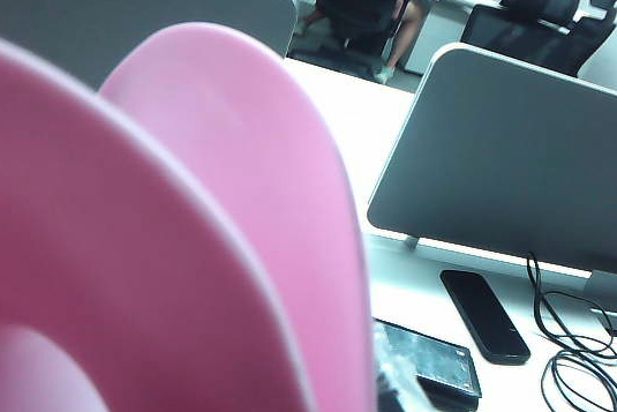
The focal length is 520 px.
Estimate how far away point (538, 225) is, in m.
0.89
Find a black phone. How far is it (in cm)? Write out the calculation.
Pixel: (493, 330)
Edge pixels: (455, 270), (513, 364)
Size in the image = √((513 - 455)² + (364 - 270)²) = 110 px
Actual size ≈ 16.5 cm
Distance = focal length × actual size / size in the image = 520 × 16.5 / 110 = 78.0 cm
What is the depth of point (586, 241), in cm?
91.6
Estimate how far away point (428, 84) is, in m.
0.73
